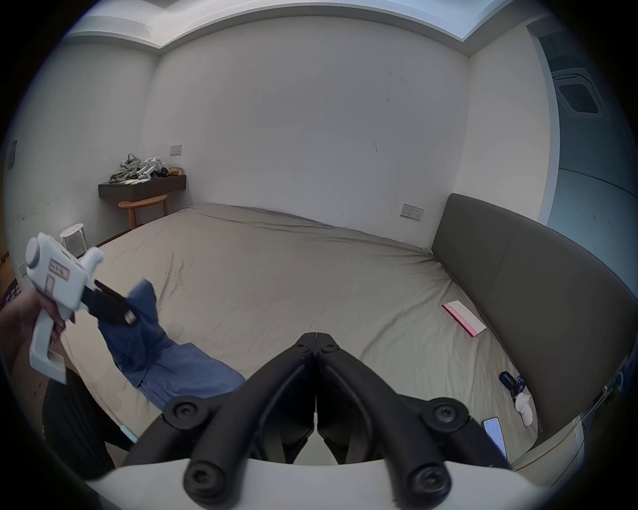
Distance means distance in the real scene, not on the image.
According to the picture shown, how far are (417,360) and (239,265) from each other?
716 mm

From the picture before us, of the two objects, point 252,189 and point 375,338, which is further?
point 252,189

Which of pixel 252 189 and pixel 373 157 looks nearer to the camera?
pixel 373 157

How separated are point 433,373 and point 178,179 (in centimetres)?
209.8

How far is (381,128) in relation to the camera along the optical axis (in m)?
1.08

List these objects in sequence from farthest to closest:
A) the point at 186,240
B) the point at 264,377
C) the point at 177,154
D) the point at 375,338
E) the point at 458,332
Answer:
the point at 177,154 > the point at 186,240 > the point at 458,332 > the point at 375,338 > the point at 264,377

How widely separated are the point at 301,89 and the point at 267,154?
57.0 centimetres

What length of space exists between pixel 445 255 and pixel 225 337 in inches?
52.31

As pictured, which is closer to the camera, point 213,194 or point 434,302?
point 434,302

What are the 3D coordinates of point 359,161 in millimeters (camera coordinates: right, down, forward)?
(286, -661, 1205)

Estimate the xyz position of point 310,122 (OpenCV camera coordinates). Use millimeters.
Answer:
(-58, -943, 1124)

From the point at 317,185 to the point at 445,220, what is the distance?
3.208 ft

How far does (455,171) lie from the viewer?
1.10 m

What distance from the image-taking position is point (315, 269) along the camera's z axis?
79.9cm

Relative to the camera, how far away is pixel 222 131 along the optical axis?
119.9 centimetres

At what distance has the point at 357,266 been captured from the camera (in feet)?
2.93

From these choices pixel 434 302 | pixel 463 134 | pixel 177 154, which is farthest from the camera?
pixel 177 154

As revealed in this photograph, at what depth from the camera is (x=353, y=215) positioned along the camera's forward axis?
137.3cm

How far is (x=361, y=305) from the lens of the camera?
640 mm

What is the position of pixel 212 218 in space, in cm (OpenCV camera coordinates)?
(-72.1, -24.8, 113.2)

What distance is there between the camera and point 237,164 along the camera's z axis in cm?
130.7

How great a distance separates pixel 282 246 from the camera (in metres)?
0.95

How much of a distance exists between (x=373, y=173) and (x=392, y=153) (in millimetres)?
205
